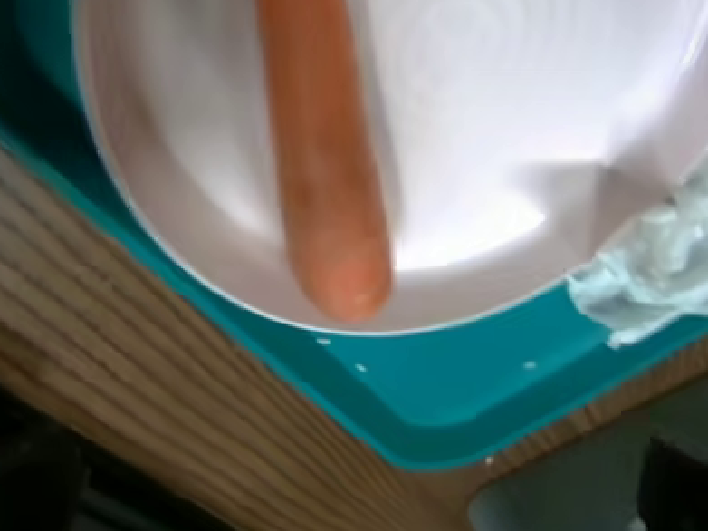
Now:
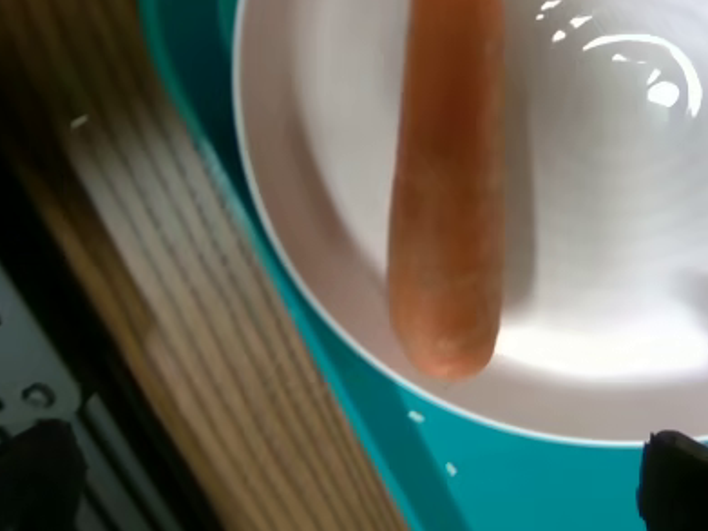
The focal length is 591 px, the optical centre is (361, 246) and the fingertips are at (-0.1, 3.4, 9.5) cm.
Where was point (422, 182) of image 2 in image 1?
[311, 175]
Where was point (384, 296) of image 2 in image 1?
[285, 266]
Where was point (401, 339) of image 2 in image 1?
[317, 304]
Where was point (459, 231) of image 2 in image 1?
[354, 208]
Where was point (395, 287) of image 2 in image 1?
[303, 265]
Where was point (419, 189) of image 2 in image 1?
[309, 182]
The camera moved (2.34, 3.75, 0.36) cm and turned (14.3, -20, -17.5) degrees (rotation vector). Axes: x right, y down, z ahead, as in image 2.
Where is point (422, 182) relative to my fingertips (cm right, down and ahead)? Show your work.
Same point in image 1: (311, 175)
Lens distortion: small
Corrected for the turn = (311, 175) rotated by (-14.3, 20, 17.5) degrees = (521, 343)
Shift in y = 343 - 182 = 161 px
Pixels from centre = 343 - 246 = 97 px
Depth = (focal length * move down - pixels from centre * move ahead) / shift = (591 * 3.75 - 97 * 0.36) / 161 = (2216.25 - 34.92) / 161 = 2181.33 / 161 = 13.5 cm
Right of the camera = (x - centre x) * depth / focal length = (422 - 361) * 13.5 / 591 = 1.4 cm
Down from the camera = (y - centre y) * depth / focal length = (182 - 246) * 13.5 / 591 = -1.5 cm
From the fingertips = (right, down, depth) - fingertips = (1.4, -1.5, 13.5) - (-0.1, 3.4, 9.5) = (1.5, -4.9, 4.0) cm
Is that point where the fingertips would close? no
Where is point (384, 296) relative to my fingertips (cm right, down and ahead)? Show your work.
Same point in image 1: (285, 266)
Lens distortion: small
Corrected for the turn = (285, 266) rotated by (-14.3, 20, 17.5) degrees = (466, 426)
Shift in y = 426 - 296 = 130 px
Pixels from centre = 426 - 246 = 180 px
Depth = (focal length * move down - pixels from centre * move ahead) / shift = (591 * 3.75 - 180 * 0.36) / 130 = (2216.25 - 64.8) / 130 = 2151.45 / 130 = 16.5 cm
Right of the camera = (x - centre x) * depth / focal length = (384 - 361) * 16.5 / 591 = 0.6 cm
Down from the camera = (y - centre y) * depth / focal length = (296 - 246) * 16.5 / 591 = 1.4 cm
From the fingertips = (right, down, depth) - fingertips = (0.6, 1.4, 16.5) - (-0.1, 3.4, 9.5) = (0.7, -2.0, 7.0) cm
Is that point where the fingertips would close? no
